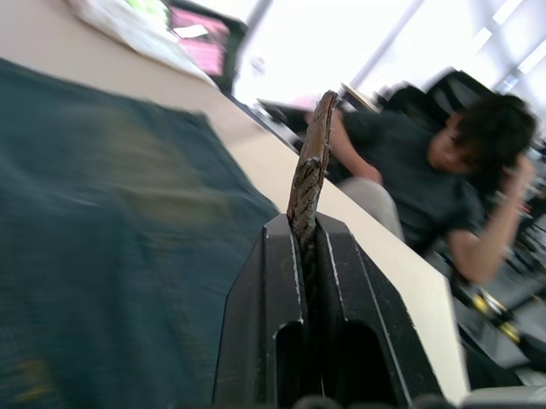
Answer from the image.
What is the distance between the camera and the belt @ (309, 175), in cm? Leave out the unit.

8.3

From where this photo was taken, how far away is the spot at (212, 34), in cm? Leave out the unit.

91.4

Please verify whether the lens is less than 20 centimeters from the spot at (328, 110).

yes

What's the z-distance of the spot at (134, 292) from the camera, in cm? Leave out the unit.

21.8

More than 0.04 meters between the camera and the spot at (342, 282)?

yes

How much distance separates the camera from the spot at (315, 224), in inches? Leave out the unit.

3.3

